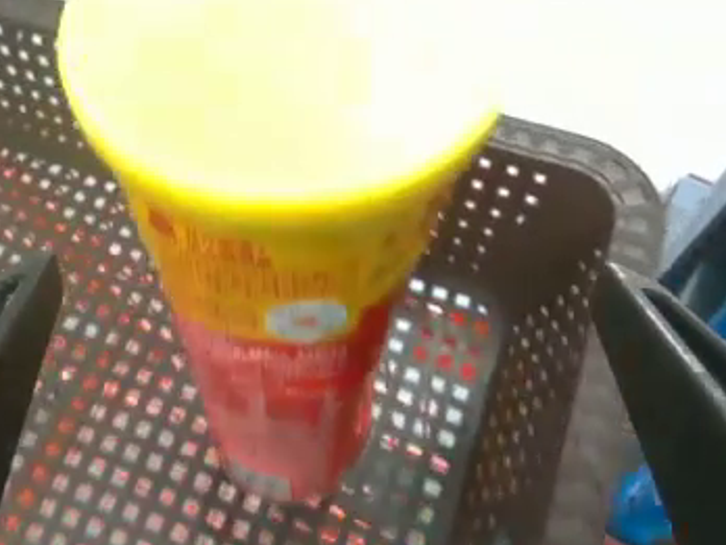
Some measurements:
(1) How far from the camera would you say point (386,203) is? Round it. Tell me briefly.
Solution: Approximately 0.09 meters.
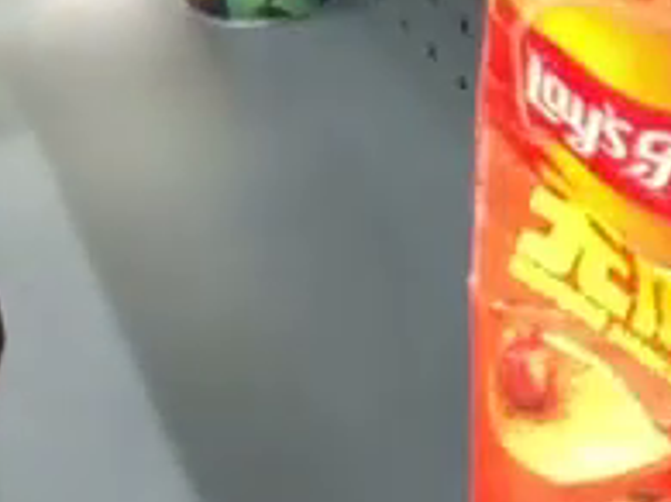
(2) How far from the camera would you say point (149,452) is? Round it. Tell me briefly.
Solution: Approximately 0.36 meters.
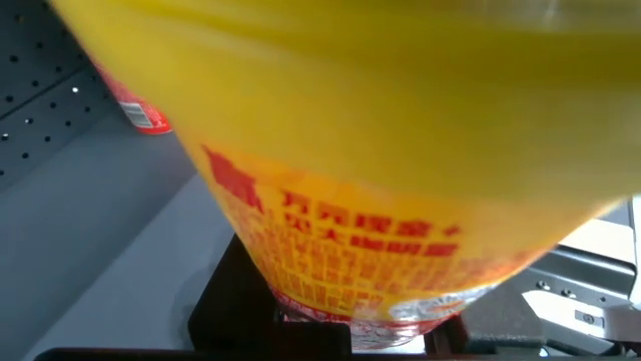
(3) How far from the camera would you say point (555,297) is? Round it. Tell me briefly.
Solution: Approximately 0.37 meters.
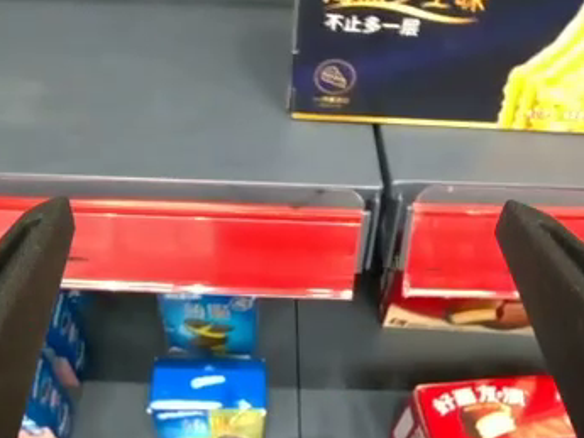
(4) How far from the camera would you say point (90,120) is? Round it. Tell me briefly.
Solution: Approximately 0.25 meters.
